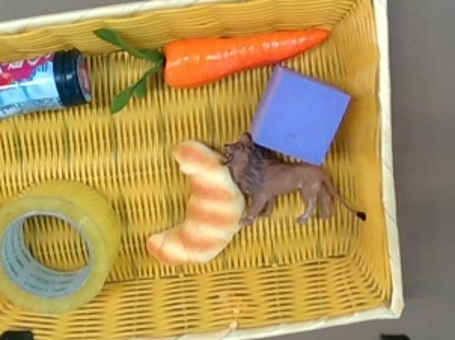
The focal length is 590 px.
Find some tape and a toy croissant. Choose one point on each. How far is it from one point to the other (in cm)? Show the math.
Tape: pixel (41, 288), depth ~ 52.4 cm
Toy croissant: pixel (214, 208), depth ~ 51.0 cm
Gap in the image plane ~ 17.4 cm
Depth gap = 52.4 - 51.0 = 1.4 cm
Distance = sqrt(gap in the image plane**2 + depth gap**2) = sqrt(17.4**2 + 1.4**2) = 17.5 cm
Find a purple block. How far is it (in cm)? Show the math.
Location: (299, 115)
Edges: (260, 100), (335, 132)
Size in the image = sqrt((335 - 260)**2 + (132 - 100)**2) = 82 px
Physical size ~ 6.5 cm
Distance from the camera = focal length * physical size / size in the image = 590 * 6.5 / 82 = 46.8 cm
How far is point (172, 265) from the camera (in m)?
0.531
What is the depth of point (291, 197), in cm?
53.3
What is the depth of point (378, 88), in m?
0.458
